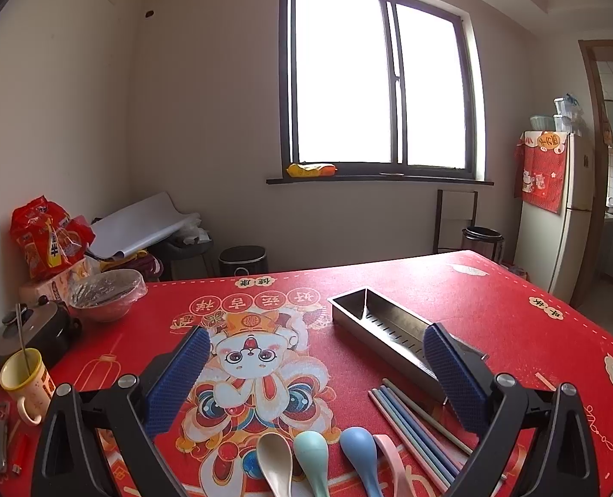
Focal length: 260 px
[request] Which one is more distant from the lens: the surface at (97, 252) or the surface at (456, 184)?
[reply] The surface at (456, 184).
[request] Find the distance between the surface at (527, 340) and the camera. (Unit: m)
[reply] Approx. 0.337 m.
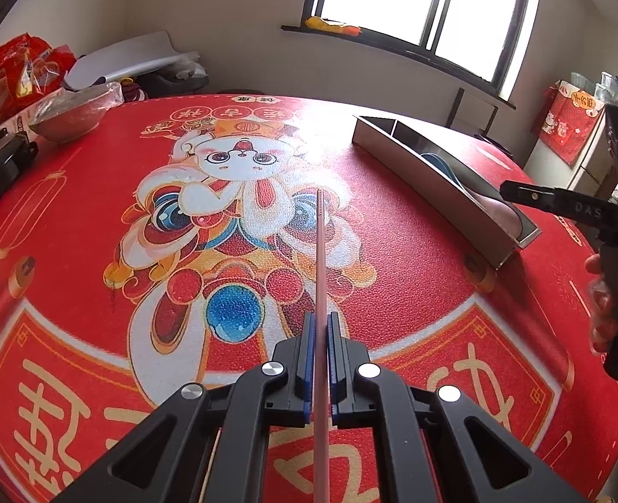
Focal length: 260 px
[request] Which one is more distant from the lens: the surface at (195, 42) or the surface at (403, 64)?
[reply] The surface at (403, 64).
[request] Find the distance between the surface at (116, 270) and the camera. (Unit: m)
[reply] Approx. 0.150 m.
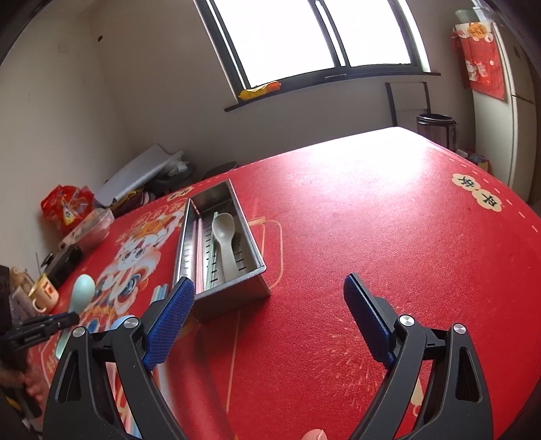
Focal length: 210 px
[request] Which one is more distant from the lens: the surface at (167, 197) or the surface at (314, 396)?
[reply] The surface at (167, 197).
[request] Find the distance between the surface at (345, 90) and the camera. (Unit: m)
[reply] Approx. 1.021 m.
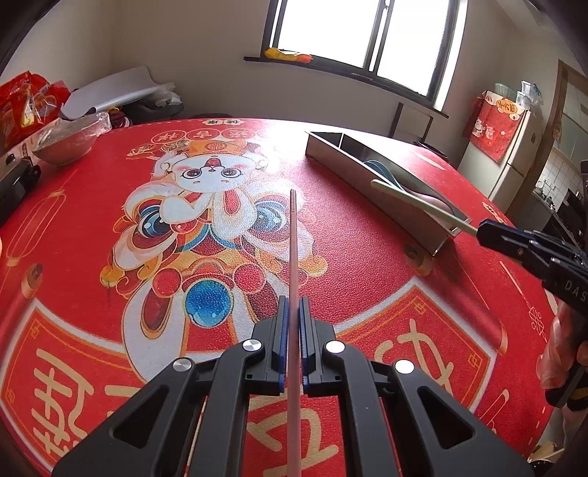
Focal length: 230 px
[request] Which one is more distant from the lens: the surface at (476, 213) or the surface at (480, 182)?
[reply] The surface at (480, 182).
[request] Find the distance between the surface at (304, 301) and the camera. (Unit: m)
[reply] Approx. 0.114 m.
